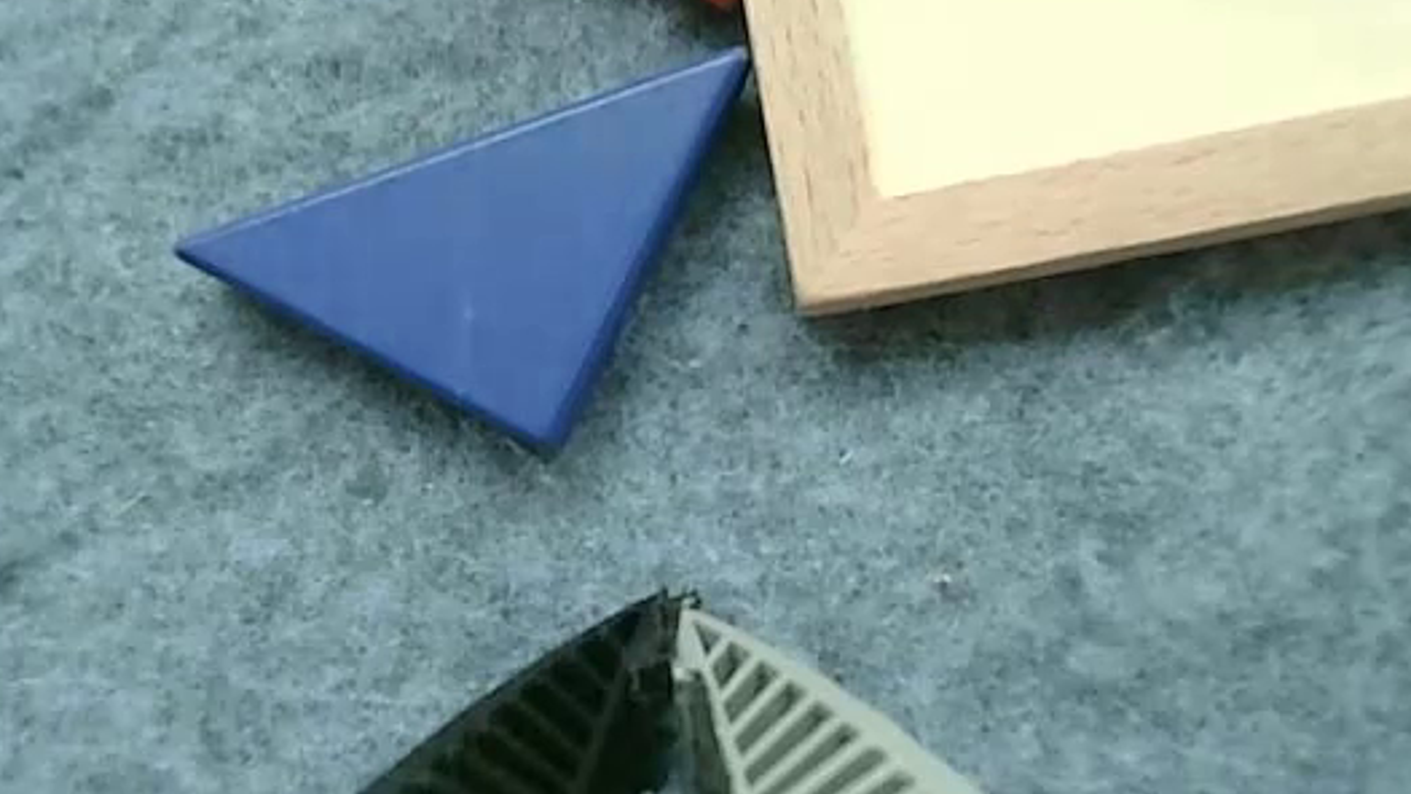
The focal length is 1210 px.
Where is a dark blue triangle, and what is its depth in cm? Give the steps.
Pixel: (481, 266)
Edges: (459, 144), (562, 441)
Size in the image = sqrt((562 - 459)^2 + (441 - 144)^2) = 314 px
Actual size ≈ 3.3 cm
Depth = focal length * actual size / size in the image = 1210 * 3.3 / 314 = 12.7 cm
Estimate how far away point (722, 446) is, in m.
0.135
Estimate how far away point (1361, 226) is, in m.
0.129
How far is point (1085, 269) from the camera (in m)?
0.132
